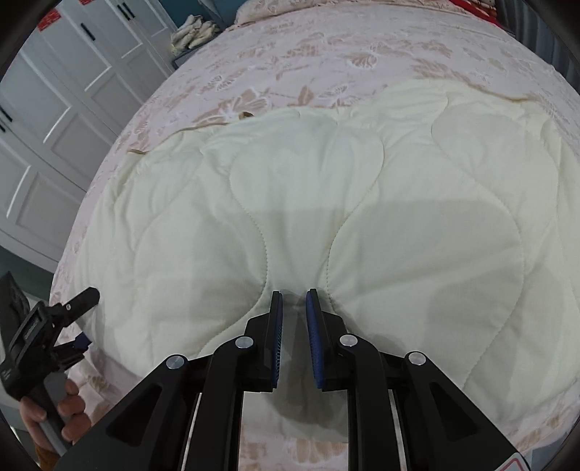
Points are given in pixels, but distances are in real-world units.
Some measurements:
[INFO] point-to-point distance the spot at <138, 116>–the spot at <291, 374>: 778 millimetres.
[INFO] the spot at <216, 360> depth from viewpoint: 64 millimetres.
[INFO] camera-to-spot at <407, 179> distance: 135 millimetres.
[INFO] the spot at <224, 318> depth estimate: 136 millimetres.
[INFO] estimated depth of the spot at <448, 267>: 105 millimetres.
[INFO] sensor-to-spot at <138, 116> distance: 497 millimetres.
